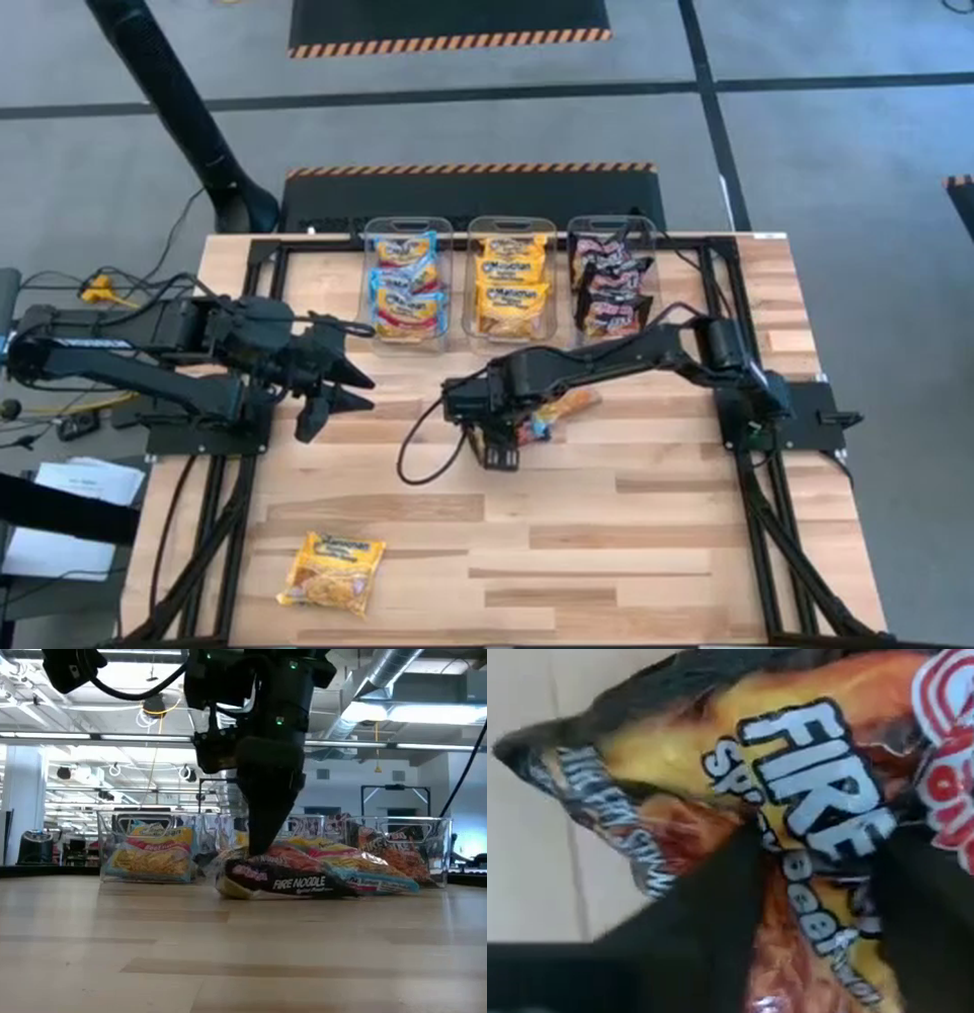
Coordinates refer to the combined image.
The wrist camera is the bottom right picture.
(1) What's the fingertip-to-target distance if the target is the dark Fire noodle packet near (853,804), in centimeters? Roughly is fine.
Solution: 2 cm
